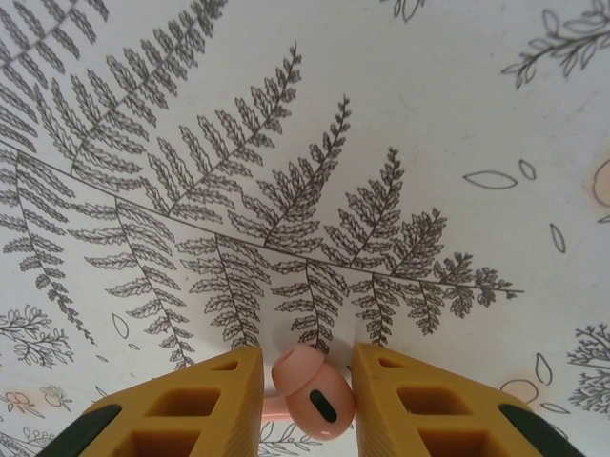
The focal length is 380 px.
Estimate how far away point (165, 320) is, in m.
0.100
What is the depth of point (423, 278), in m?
0.081
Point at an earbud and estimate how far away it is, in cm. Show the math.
Location: (318, 402)
Opposite edges: (299, 428), (324, 361)
Size in the image = sqrt((324 - 299)^2 + (428 - 361)^2) = 72 px
True size ≈ 1.7 cm
Depth = focal length * true size / size in the image = 380 * 1.7 / 72 = 9.0 cm
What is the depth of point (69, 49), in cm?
7.4
